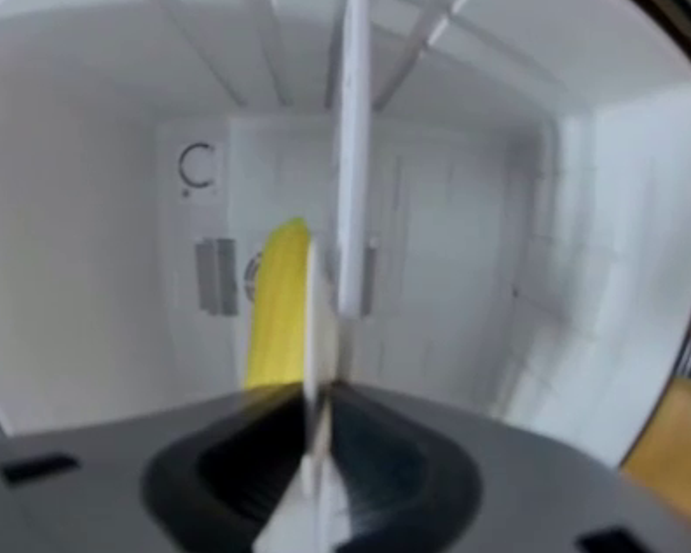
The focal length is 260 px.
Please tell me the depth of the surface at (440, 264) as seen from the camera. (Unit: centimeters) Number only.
27.7
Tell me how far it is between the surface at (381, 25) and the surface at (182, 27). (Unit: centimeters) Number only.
9.4
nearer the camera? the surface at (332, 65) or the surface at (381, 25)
surface at (381, 25)
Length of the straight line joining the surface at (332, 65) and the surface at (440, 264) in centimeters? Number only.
21.4
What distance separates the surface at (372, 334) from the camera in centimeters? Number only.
29.0
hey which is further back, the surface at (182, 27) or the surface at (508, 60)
surface at (508, 60)
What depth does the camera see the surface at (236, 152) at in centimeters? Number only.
21.9
